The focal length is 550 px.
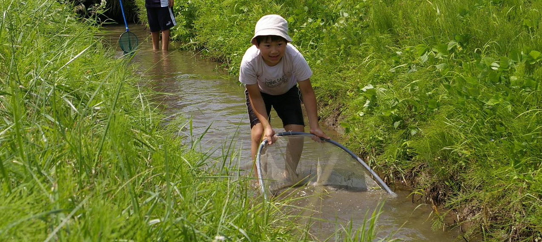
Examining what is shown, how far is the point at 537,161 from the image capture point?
352 centimetres

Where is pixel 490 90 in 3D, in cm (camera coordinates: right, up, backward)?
(162, 22, -406)

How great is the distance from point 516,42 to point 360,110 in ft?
4.74

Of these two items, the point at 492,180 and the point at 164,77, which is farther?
the point at 164,77

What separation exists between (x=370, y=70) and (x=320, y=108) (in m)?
0.79

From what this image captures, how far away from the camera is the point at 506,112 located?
379cm

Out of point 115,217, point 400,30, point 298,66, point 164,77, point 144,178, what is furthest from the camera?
point 164,77

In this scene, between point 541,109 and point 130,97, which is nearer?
point 541,109

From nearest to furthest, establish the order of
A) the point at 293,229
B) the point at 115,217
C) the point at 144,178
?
the point at 115,217 → the point at 144,178 → the point at 293,229

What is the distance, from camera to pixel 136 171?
272cm

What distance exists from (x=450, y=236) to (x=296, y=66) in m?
1.69

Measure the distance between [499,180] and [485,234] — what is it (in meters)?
0.37

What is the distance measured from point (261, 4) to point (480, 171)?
554 cm

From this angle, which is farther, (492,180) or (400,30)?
(400,30)

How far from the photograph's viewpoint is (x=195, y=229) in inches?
93.4

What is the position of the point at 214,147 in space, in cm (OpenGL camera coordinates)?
(-54, -26, -530)

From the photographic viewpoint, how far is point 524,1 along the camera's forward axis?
17.5 ft

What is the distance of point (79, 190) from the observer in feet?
7.54

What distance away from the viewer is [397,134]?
4.69m

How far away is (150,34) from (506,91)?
33.5 ft

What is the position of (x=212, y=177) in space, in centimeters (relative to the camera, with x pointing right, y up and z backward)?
(-30, -29, -281)

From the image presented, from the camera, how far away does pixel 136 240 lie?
2109 mm

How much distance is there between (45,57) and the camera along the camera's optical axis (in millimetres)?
4199
